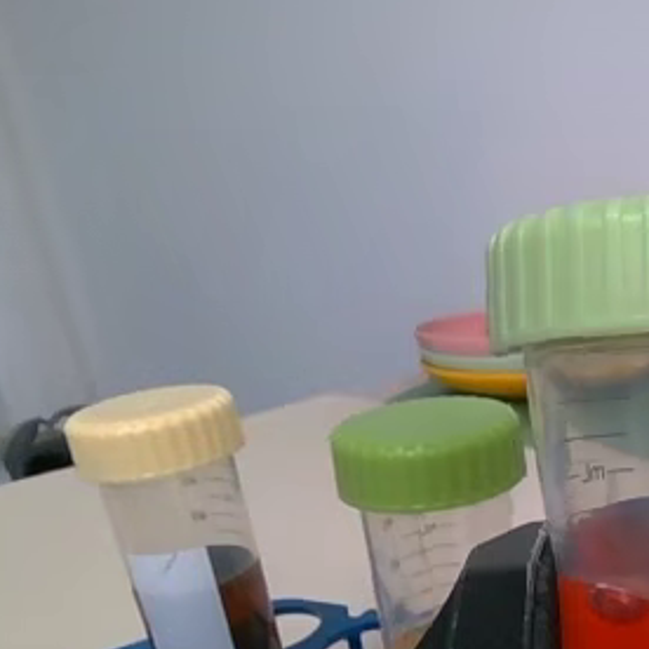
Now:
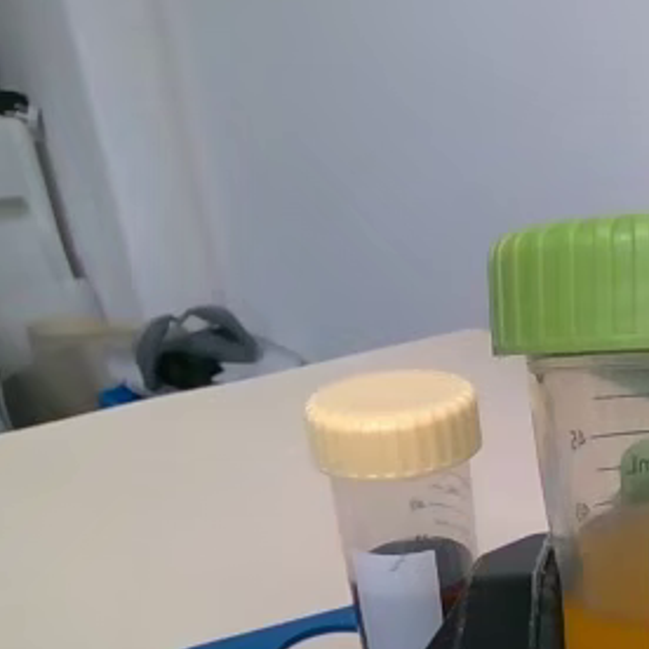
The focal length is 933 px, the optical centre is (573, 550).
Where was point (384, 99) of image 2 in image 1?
[232, 187]
